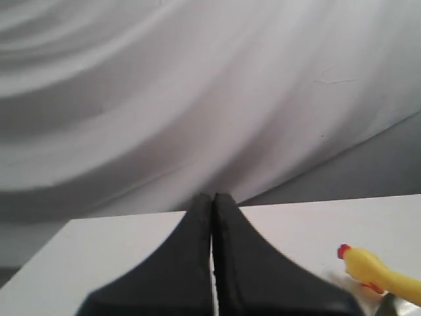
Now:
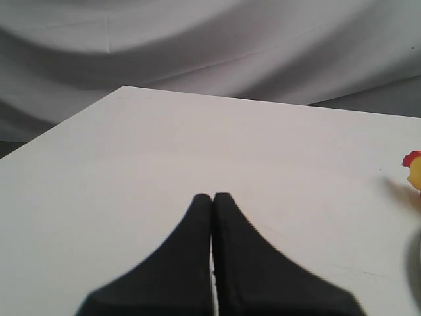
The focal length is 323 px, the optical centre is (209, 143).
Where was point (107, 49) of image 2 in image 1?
[50, 185]
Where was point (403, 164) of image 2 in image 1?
[339, 256]
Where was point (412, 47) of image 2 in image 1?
[322, 135]
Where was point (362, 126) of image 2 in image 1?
[298, 217]
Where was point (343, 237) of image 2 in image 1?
out of view
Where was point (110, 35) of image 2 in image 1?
[52, 171]
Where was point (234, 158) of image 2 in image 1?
hidden
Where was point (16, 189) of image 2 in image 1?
out of view
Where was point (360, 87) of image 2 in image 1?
[291, 174]
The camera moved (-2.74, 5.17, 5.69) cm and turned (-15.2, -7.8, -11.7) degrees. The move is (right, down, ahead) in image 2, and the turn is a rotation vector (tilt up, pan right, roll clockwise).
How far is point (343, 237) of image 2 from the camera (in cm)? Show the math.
Same point in image 1: out of view, so can't triangulate
Depth ≈ 36.8 cm
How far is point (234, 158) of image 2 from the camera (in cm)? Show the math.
Same point in image 1: hidden, so can't triangulate
Depth ≈ 51.3 cm
